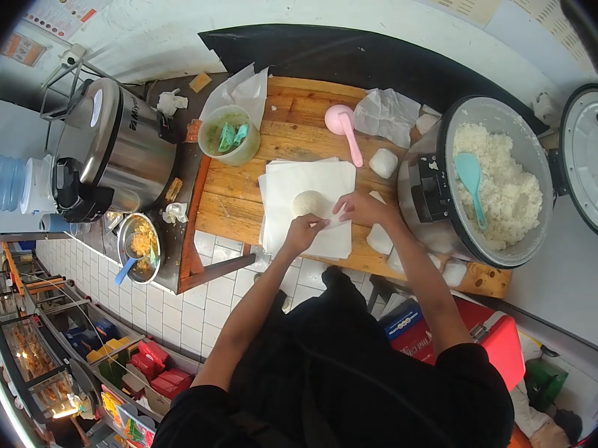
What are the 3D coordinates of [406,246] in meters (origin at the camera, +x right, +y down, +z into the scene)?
(0.217, 0.044, 0.428)

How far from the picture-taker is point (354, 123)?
2.092 feet

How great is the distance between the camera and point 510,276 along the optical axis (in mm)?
586

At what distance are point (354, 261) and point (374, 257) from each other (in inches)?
2.45

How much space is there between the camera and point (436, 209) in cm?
34.2

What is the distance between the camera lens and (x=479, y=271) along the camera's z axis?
1.977 ft

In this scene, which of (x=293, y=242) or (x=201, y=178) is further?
(x=201, y=178)

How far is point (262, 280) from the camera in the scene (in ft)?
1.448

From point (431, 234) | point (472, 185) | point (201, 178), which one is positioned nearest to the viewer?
point (472, 185)

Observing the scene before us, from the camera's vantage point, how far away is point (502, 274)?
0.590 meters

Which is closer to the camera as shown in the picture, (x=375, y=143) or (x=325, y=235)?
(x=375, y=143)

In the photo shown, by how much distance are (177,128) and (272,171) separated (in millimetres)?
385

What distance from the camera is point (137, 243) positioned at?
0.660 meters

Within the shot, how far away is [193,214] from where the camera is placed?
2.229ft

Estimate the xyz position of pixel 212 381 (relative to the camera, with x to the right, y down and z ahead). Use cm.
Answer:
(-12.3, 21.9, 24.8)

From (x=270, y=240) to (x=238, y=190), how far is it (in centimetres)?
18.5

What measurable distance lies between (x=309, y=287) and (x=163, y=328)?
1.398 meters

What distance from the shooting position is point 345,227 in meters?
0.774

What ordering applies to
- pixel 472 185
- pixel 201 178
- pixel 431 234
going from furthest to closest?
pixel 201 178, pixel 431 234, pixel 472 185

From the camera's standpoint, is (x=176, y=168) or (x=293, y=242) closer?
(x=293, y=242)

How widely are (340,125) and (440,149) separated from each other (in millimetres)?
358

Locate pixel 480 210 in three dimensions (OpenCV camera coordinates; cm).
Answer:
(43.9, -3.8, 42.9)

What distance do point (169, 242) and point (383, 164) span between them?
0.712 metres
